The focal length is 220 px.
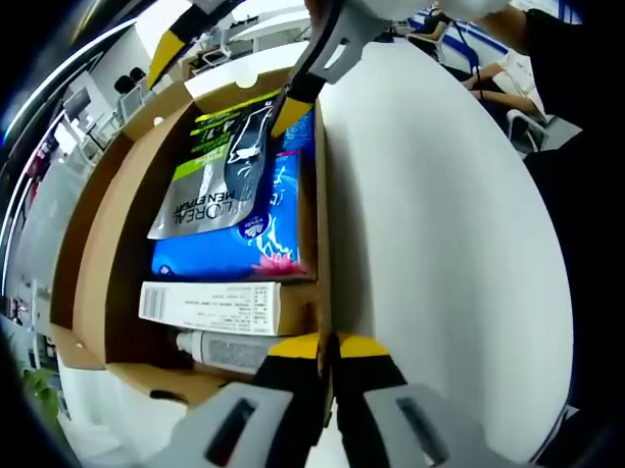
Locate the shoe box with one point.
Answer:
(93, 258)

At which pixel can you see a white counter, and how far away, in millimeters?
[441,227], 174 millimeters

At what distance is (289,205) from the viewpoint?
13.8cm

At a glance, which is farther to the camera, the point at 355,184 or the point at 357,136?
the point at 357,136

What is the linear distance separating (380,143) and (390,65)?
0.314m

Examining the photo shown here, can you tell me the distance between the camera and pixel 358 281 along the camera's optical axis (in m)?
0.166

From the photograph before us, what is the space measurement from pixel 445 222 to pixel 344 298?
0.118m

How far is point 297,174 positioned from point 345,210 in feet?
0.223

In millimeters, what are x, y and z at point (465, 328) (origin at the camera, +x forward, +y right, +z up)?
(131, 124, -77)

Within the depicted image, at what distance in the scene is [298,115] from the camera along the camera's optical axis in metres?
0.148

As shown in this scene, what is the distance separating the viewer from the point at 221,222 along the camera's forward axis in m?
0.141

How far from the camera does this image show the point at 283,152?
0.161 m

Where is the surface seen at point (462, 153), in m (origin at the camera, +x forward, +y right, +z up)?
(0.210, 0.186, 0.104)

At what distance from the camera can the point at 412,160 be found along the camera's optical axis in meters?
0.214

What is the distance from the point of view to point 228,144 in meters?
0.175

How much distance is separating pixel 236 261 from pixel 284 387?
3.41 inches

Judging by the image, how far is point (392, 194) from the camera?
0.647ft

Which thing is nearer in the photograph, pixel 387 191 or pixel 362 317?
pixel 362 317

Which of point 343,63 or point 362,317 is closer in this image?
point 343,63

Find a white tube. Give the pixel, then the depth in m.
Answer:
[222, 350], 0.121 m
